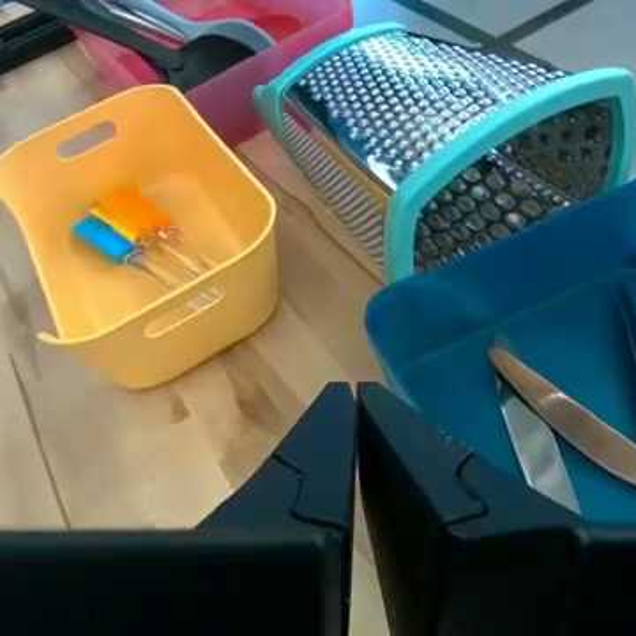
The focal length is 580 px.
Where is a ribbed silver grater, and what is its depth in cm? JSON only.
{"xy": [387, 108], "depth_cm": 31.1}
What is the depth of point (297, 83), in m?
0.38
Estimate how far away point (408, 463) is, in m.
0.07
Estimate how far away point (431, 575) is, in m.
0.07
